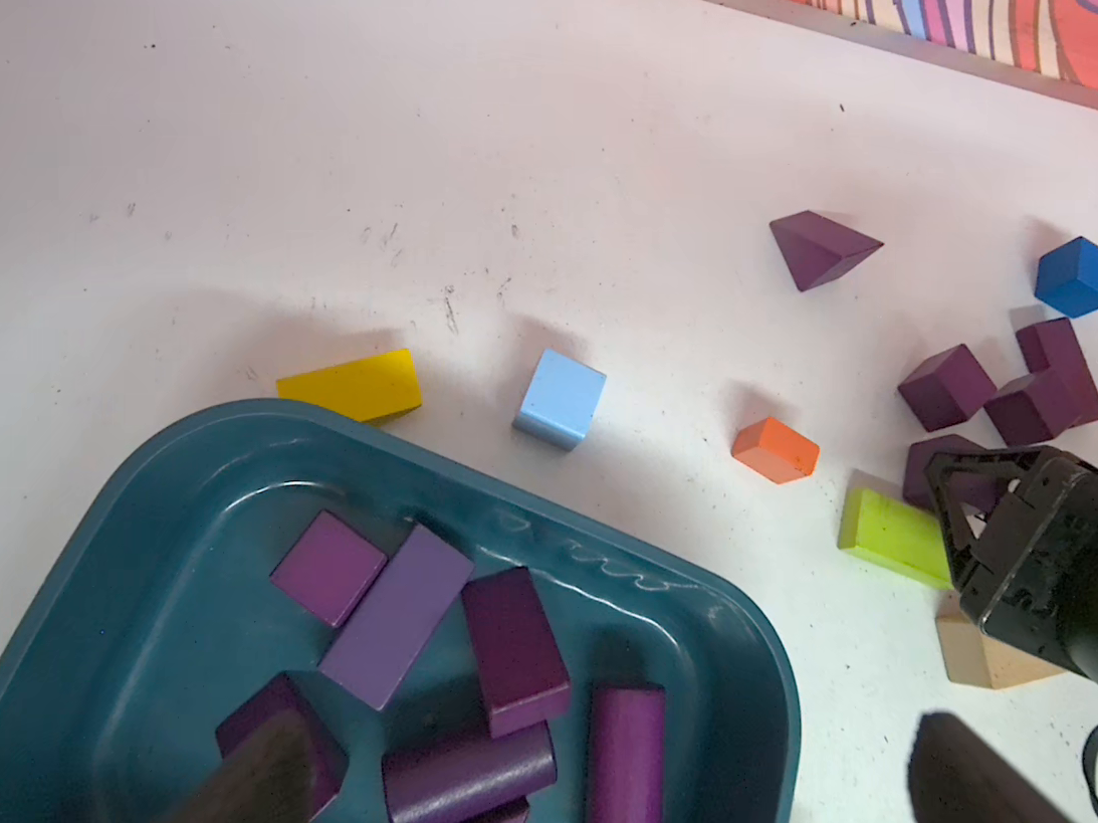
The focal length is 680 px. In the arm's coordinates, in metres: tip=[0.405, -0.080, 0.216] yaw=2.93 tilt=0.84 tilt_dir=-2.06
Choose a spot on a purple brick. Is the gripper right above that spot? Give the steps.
Purple brick: at (375, 650)
Spot straight below the gripper: (475, 673)
Error right in the picture ~ -0.036 m
Error up in the picture ~ 0.007 m
Picture right, in the arm's axes = (cos(yaw), sin(yaw)) = (cos(2.93), sin(2.93)) = (-0.978, 0.210)
Picture up, in the arm's axes = (-sin(yaw), cos(yaw)) = (-0.210, -0.978)
Move = error right * picture right + error up * picture up = -0.036 * (-0.978, 0.210) + 0.007 * (-0.210, -0.978) = (0.034, -0.014) m
Target = tip + move = (0.405, -0.080) + (0.034, -0.014) = (0.439, -0.094) m
Length of the move = sqrt(0.034**2 + (-0.014)**2) = 0.037 m
Lined up (within 0.02 m)? 0.037 >= 0.02, so no
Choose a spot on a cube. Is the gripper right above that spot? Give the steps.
Cube: at (562, 395)
Spot straight below the gripper: (475, 673)
Error right in the picture ~ 0.030 m
Error up in the picture ~ 0.102 m
Picture right, in the arm's axes = (cos(yaw), sin(yaw)) = (cos(2.93), sin(2.93)) = (-0.978, 0.210)
Picture up, in the arm's axes = (-sin(yaw), cos(yaw)) = (-0.210, -0.978)
Move = error right * picture right + error up * picture up = 0.030 * (-0.978, 0.210) + 0.102 * (-0.210, -0.978) = (-0.051, -0.093) m
Target = tip + move = (0.405, -0.080) + (-0.051, -0.093) = (0.354, -0.173) m
Length of the move = sqrt((-0.051)**2 + (-0.093)**2) = 0.106 m
Lined up (within 0.02 m)? 0.106 >= 0.02, so no
